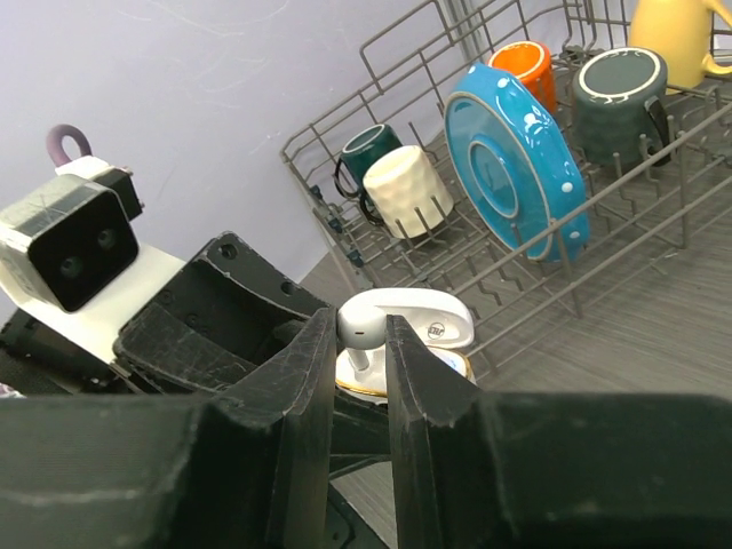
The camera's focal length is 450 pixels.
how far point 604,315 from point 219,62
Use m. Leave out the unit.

0.559

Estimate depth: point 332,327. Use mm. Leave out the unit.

144

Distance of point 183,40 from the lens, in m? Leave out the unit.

0.562

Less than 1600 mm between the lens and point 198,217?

Yes

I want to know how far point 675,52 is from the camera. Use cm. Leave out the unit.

47.3

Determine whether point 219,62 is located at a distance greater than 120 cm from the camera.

No

